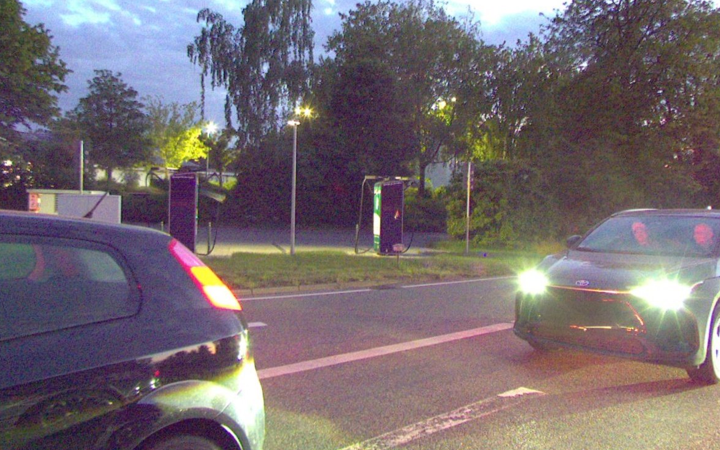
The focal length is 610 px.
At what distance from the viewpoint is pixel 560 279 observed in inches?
244

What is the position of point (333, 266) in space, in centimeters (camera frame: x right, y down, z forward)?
(-67, 100, 1514)

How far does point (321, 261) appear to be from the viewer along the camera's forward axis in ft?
52.3

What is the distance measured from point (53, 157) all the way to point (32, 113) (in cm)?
1418

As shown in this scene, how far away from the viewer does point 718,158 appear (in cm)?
3856

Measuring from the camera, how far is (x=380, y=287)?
1243cm

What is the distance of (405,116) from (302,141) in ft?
26.2

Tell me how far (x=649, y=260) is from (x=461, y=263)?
10742 millimetres

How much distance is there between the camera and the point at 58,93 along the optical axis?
73.2 feet

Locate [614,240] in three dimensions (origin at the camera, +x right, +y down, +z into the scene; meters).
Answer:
(3.25, 0.18, 8.18)

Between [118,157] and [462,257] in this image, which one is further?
[118,157]

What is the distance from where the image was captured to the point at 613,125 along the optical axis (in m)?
33.4

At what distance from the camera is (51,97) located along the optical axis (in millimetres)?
20288

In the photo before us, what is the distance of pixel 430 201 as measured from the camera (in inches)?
1727

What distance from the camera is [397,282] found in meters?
13.0

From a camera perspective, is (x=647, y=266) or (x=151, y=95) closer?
(x=647, y=266)

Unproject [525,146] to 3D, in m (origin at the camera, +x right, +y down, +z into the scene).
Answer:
(15.28, -7.04, 58.48)

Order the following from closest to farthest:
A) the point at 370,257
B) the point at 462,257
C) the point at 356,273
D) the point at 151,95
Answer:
the point at 356,273
the point at 370,257
the point at 462,257
the point at 151,95

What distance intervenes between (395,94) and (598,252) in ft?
99.6

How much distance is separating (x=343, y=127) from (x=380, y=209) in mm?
18468

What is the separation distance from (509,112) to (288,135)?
2777 centimetres

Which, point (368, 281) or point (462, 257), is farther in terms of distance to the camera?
point (462, 257)

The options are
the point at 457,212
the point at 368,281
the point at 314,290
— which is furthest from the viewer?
the point at 457,212
